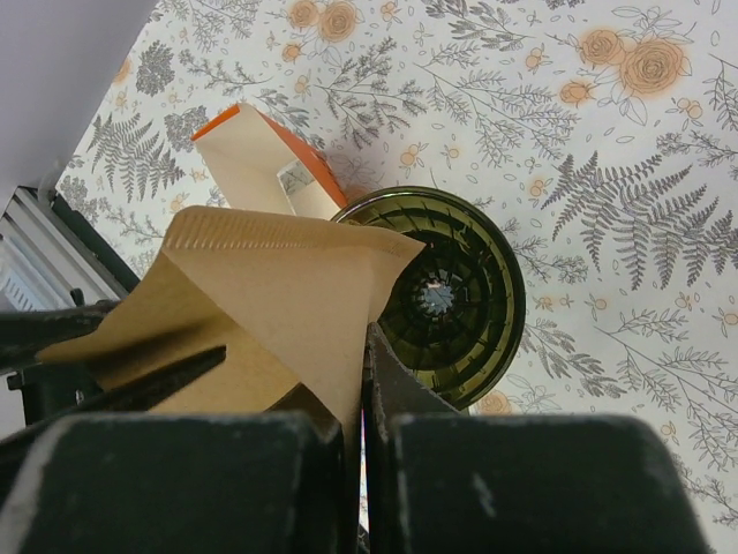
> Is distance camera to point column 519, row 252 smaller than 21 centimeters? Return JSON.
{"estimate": false}
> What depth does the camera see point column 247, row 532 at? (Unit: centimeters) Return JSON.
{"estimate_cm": 2.9}
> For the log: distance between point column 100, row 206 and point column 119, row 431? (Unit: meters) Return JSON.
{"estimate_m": 0.609}
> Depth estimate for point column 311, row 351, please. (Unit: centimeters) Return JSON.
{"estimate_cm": 10.7}
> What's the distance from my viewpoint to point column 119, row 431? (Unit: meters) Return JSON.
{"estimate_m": 0.034}
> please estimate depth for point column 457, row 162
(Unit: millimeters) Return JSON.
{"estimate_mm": 401}
